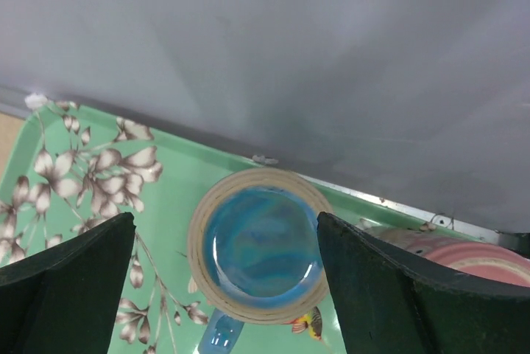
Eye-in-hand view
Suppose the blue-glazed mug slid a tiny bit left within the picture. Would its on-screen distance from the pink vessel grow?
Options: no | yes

yes

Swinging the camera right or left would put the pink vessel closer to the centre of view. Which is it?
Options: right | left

right

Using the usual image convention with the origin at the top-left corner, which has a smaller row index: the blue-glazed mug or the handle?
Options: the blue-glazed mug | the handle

the blue-glazed mug

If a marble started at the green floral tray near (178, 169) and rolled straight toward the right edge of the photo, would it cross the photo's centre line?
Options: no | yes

yes

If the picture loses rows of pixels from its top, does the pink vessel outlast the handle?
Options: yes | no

no

